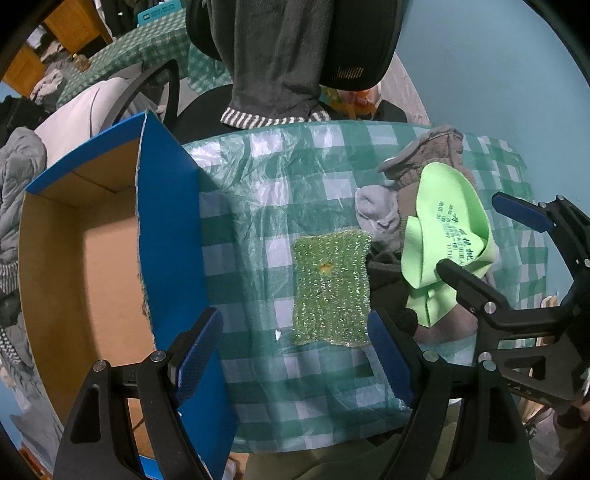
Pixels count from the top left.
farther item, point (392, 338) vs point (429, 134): Point (429, 134)
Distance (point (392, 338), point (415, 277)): 8.1 cm
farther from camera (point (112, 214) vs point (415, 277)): Point (112, 214)
